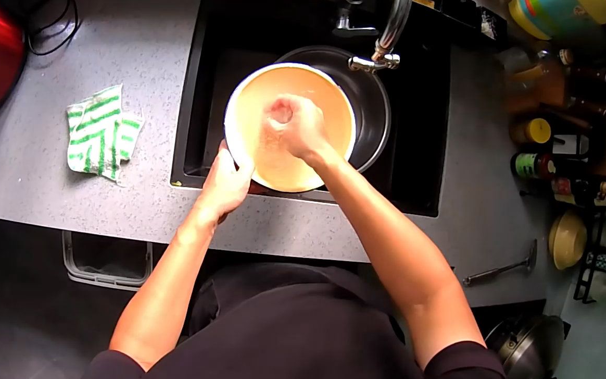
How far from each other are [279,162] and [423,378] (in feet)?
1.308

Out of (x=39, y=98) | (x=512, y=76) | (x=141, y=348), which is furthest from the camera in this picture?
(x=512, y=76)

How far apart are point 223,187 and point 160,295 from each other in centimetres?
17.6

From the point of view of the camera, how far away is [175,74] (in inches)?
23.08

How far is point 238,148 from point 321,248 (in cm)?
29.2

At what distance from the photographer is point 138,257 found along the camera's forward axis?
0.804 meters

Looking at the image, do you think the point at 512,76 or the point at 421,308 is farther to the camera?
the point at 512,76

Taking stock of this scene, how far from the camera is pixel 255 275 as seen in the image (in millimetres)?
554

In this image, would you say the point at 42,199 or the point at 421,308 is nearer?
the point at 421,308

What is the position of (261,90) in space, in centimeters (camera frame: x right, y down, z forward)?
(-6.9, -17.2, 53.7)

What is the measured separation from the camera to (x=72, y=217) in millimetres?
562

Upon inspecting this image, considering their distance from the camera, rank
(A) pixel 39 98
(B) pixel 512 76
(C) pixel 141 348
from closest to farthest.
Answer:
(C) pixel 141 348, (A) pixel 39 98, (B) pixel 512 76

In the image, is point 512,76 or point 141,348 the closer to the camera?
point 141,348

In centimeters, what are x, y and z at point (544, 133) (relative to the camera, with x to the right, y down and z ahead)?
(63.2, -16.0, 65.6)

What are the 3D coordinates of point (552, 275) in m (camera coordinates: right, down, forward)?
(0.890, 0.273, 0.848)

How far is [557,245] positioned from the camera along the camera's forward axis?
0.763m

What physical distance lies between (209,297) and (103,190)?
32.6 cm

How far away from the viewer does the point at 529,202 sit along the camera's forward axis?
31.22 inches

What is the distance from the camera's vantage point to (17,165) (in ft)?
1.702

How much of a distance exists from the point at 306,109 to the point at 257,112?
3.86 inches

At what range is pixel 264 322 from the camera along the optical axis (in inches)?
13.72

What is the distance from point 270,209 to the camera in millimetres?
645

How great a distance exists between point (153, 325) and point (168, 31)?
565 mm
